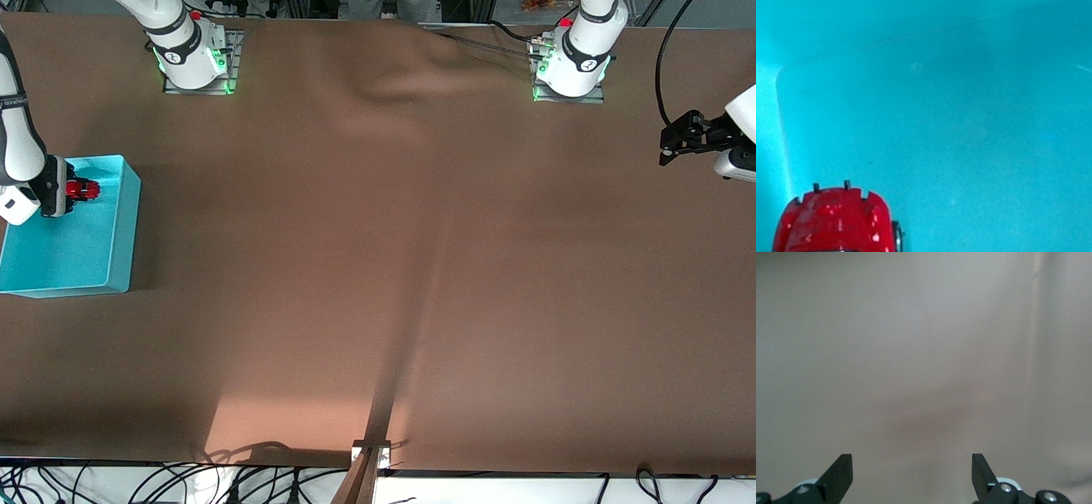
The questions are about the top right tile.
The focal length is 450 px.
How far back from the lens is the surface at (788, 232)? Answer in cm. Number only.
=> 14.6
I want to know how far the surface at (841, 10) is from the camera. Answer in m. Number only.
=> 0.173
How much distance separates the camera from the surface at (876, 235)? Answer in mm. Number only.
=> 147
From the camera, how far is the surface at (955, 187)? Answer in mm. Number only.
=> 209
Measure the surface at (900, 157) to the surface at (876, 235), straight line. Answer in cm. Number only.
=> 7.2
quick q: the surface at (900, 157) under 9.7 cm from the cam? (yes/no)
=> no
